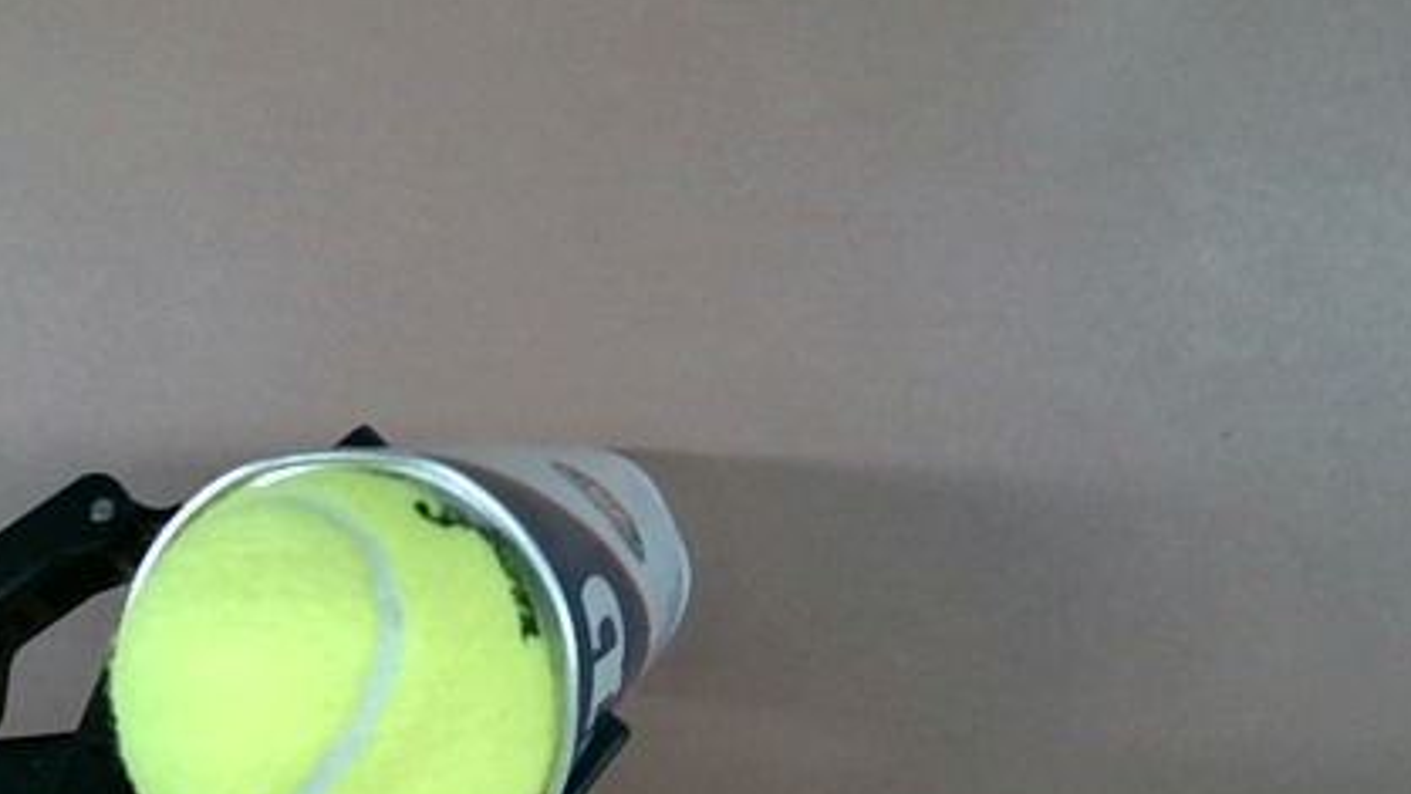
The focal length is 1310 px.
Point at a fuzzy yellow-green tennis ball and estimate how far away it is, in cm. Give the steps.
Position in the image: (335, 684)
Edge pixels: (113, 694), (562, 694)
Size in pixels = 562 - 113 = 449 px
True size: about 6.3 cm
Distance from the camera = focal length * true size / size in pixels = 1310 * 6.3 / 449 = 18.4 cm
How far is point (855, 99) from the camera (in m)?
0.364
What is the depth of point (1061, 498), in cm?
37.0
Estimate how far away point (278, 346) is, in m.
0.404
